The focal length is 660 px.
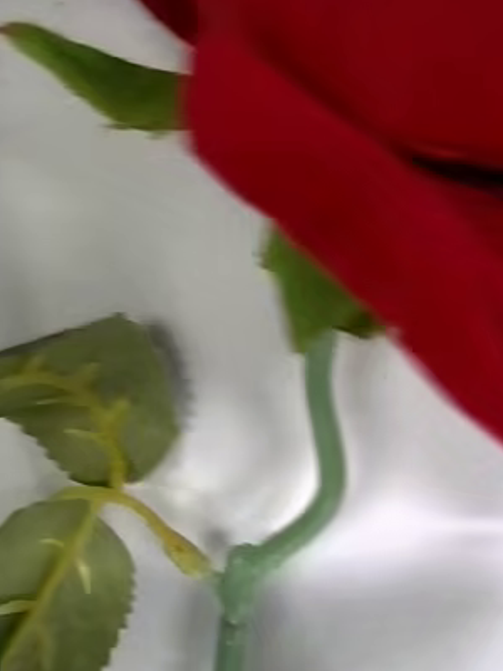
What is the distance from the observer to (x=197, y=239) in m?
0.10

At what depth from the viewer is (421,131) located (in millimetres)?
87

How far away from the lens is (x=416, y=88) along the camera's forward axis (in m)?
0.09

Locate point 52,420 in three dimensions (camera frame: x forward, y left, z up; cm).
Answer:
(11.3, 3.3, -1.4)

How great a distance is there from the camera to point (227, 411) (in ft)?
0.38

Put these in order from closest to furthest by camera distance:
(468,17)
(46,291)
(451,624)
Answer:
(468,17), (46,291), (451,624)

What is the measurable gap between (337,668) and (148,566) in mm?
45

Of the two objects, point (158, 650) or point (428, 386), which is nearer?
point (428, 386)

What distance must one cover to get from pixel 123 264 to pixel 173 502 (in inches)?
1.81

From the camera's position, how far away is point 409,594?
129mm

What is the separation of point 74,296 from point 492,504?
8.1 centimetres

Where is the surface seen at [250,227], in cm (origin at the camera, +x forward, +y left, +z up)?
(10.1, 0.0, 1.7)

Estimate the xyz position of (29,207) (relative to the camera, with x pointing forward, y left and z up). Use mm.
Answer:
(102, 34, 20)

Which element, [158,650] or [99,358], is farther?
[158,650]

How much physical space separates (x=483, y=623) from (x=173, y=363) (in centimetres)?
8.0

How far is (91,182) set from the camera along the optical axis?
0.326ft

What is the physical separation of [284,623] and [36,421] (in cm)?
6.3

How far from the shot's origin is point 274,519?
0.12 meters

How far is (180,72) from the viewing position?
0.301 feet

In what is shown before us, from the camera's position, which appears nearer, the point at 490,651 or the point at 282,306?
the point at 282,306

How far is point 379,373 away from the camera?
0.361ft

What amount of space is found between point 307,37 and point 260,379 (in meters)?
0.06

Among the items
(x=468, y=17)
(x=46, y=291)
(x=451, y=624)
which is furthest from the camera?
(x=451, y=624)
